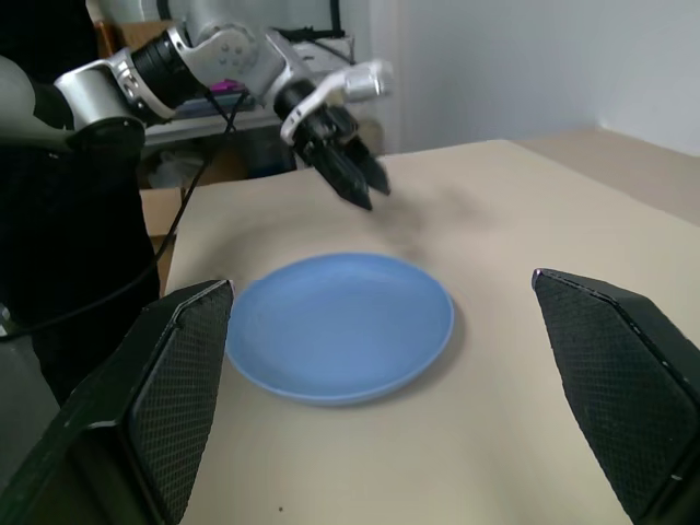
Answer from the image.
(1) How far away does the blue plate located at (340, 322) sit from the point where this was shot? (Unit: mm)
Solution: 380 mm
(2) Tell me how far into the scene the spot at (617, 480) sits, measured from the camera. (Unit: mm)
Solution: 72 mm
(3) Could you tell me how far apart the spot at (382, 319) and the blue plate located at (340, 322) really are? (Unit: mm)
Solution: 37 mm
